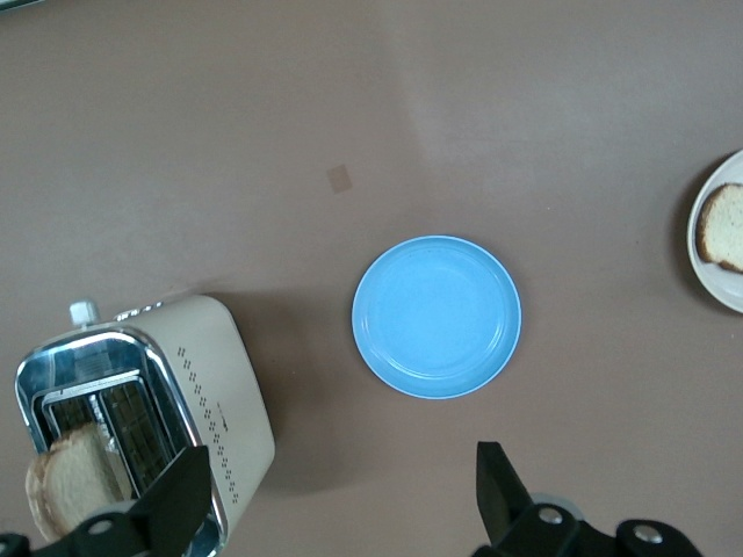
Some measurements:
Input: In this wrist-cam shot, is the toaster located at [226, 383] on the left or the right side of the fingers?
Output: Left.
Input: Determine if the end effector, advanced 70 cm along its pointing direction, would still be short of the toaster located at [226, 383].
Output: No.
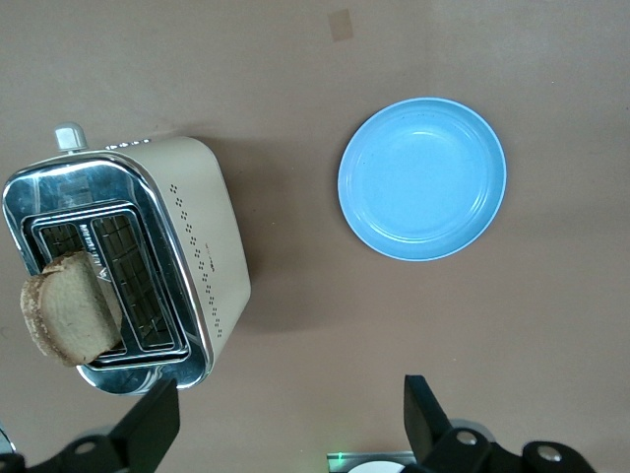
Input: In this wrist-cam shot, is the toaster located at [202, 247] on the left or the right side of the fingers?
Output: Left.
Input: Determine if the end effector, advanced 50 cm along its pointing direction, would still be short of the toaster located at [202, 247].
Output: No.
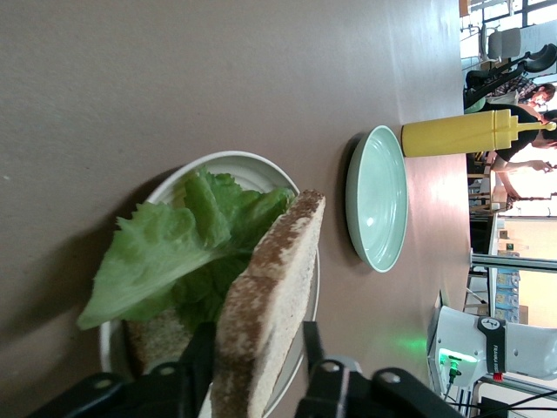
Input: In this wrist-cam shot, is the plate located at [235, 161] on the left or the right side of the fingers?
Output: Left.
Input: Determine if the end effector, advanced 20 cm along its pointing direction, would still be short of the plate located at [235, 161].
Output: No.
